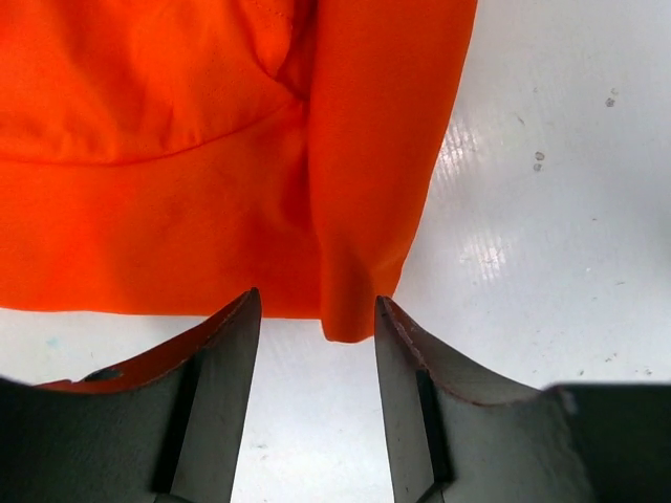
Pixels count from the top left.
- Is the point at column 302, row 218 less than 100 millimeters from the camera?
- no
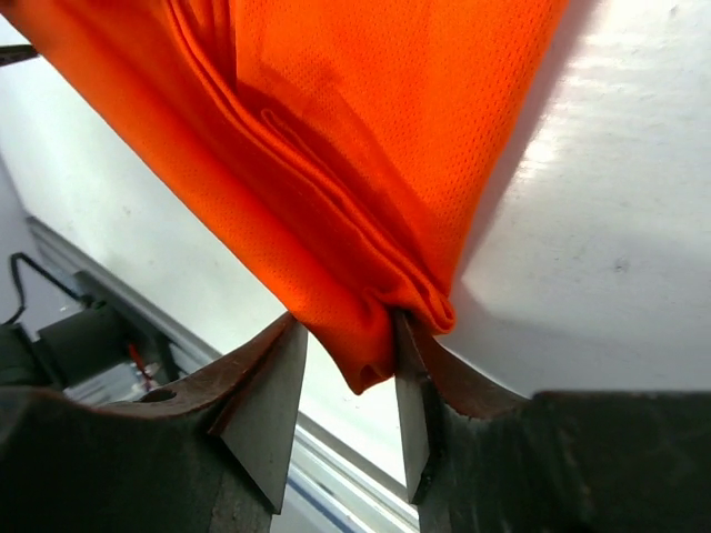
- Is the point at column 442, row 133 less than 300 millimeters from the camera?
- yes
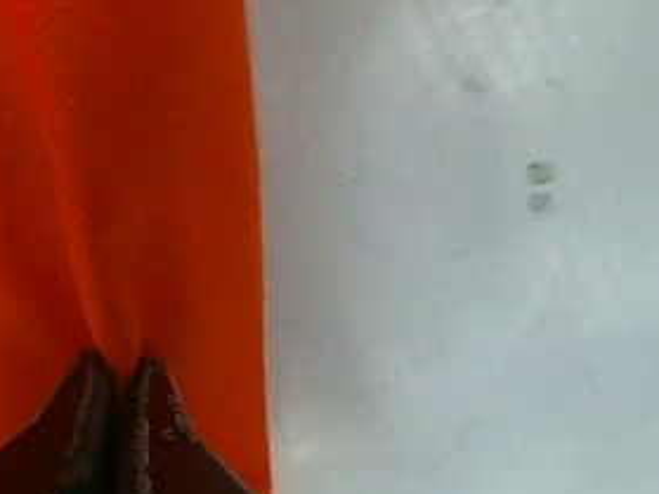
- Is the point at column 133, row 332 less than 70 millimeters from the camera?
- no
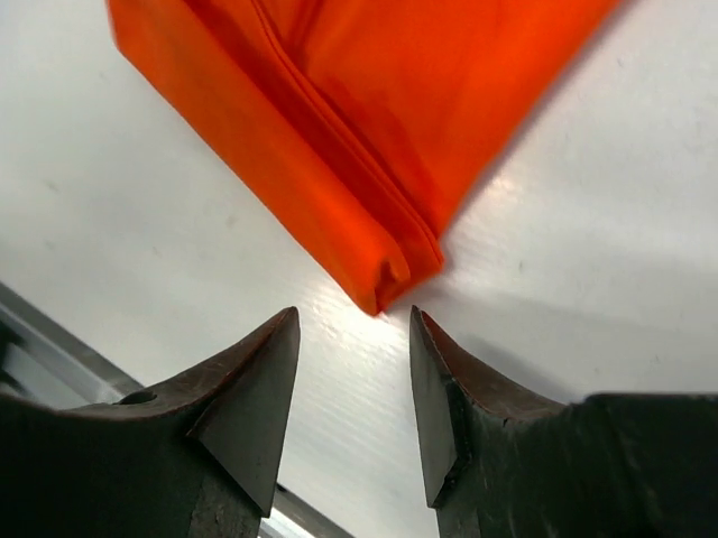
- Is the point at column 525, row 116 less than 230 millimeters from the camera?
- yes
